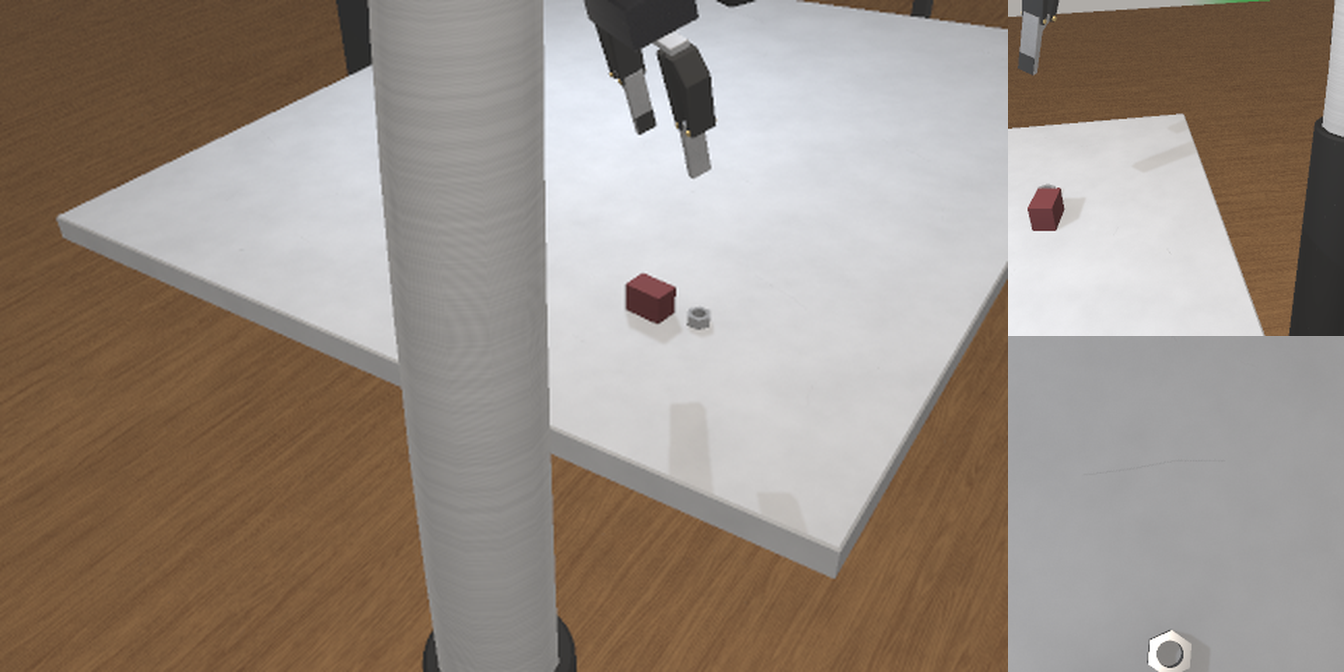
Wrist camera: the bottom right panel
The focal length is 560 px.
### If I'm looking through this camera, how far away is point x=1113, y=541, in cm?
I'd say 27.1 cm.

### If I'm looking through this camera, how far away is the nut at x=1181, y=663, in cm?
I'd say 25.4 cm.

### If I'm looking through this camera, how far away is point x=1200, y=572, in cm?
I'd say 27.3 cm.

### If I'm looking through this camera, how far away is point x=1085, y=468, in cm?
I'd say 27.7 cm.

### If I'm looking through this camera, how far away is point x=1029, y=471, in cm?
I'd say 27.3 cm.

